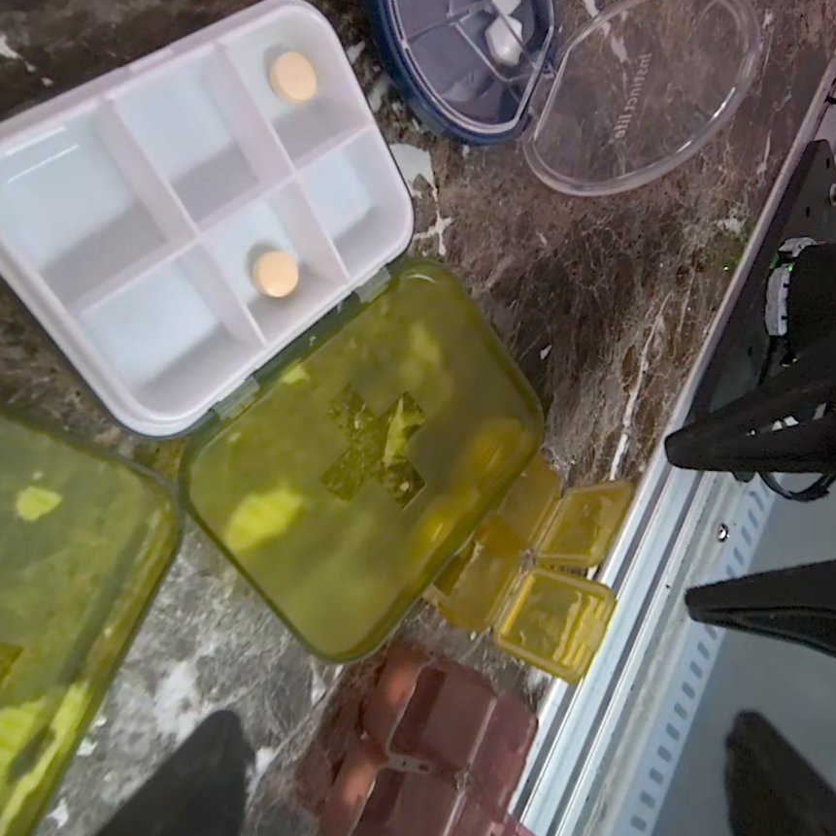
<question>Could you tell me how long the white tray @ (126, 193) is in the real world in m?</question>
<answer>It measures roughly 0.093 m.</answer>
